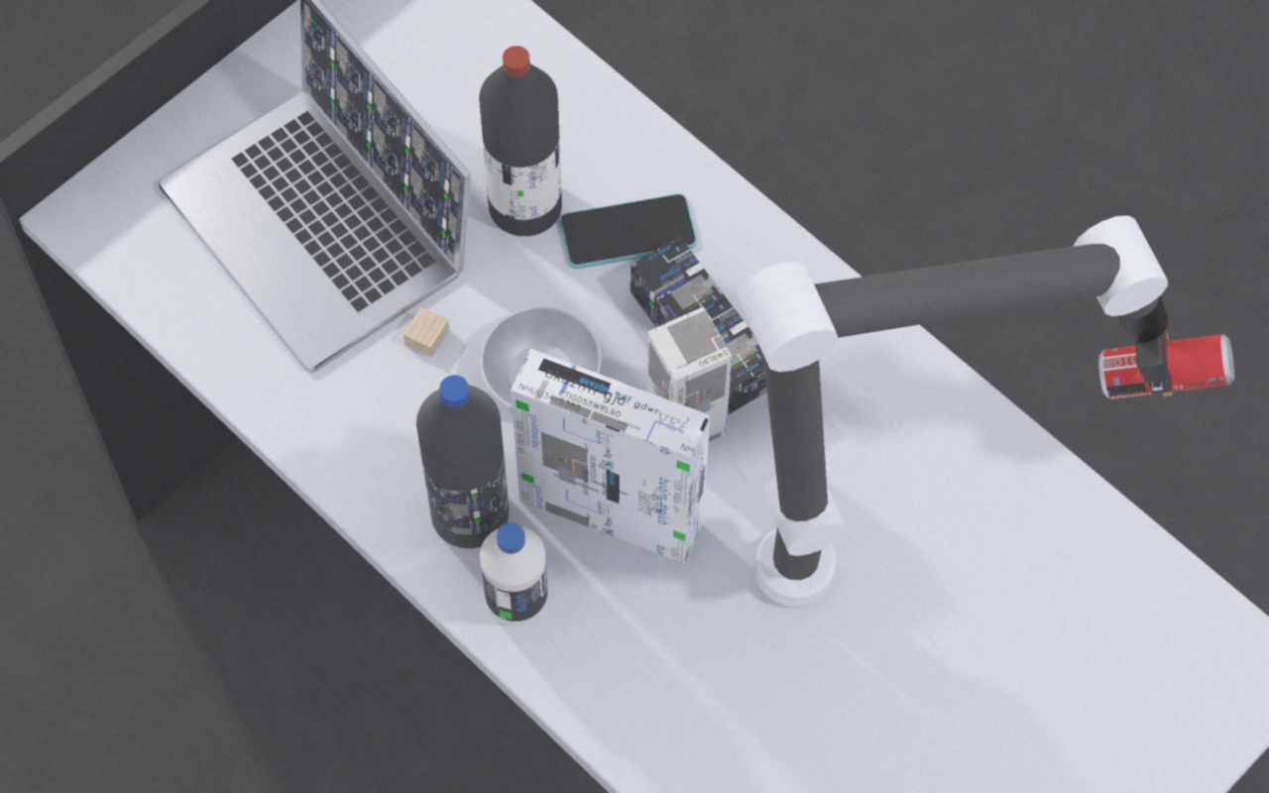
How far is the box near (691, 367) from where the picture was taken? Approx. 2.72 meters
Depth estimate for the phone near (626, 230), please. Approx. 3.01 meters
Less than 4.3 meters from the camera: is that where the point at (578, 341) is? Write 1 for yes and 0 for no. 1
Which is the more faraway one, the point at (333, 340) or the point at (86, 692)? The point at (86, 692)
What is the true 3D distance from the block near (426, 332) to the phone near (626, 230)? Approx. 0.27 meters
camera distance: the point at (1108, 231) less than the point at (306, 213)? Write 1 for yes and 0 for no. 1
